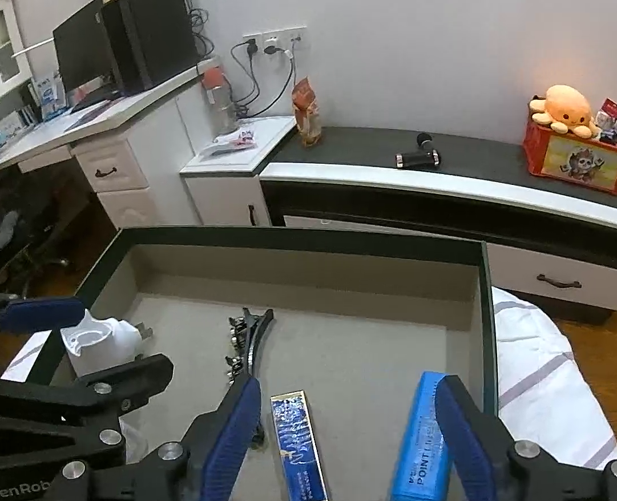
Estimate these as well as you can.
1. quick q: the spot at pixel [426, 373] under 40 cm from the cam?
yes
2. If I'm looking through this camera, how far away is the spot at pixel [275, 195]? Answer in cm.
approximately 109.0 cm
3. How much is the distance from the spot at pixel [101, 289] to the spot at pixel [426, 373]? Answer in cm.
approximately 24.8 cm
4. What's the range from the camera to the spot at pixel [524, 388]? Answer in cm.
approximately 17.0 cm
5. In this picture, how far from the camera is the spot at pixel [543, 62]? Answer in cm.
approximately 80.1 cm
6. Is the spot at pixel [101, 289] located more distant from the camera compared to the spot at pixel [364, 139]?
no
